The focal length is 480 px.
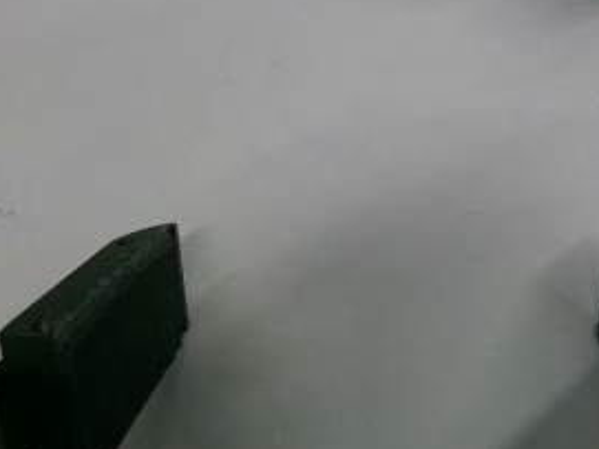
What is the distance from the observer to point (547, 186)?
100mm

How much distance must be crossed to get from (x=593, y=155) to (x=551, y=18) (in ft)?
0.167

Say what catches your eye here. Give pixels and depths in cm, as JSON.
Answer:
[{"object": "bench", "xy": [348, 171], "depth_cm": 10.8}]

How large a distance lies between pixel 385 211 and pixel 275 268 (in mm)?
26

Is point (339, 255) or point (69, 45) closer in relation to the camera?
point (339, 255)

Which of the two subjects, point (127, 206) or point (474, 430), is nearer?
point (474, 430)

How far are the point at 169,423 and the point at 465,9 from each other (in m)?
0.132

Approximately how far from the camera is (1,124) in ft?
0.413

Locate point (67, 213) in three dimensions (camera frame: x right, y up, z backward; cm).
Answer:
(-5.1, 0.3, -11.1)

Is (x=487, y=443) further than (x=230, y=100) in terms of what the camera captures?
No

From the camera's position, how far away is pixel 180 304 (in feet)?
0.303

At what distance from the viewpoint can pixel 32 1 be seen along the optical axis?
0.485 feet

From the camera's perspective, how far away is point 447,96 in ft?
0.380

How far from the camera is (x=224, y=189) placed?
0.357 feet

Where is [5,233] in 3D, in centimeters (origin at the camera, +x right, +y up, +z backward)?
(-6.3, -0.2, -11.1)

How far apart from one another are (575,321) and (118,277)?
8.2 centimetres

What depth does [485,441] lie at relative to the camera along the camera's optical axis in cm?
8.2

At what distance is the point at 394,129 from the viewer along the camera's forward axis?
0.112 metres
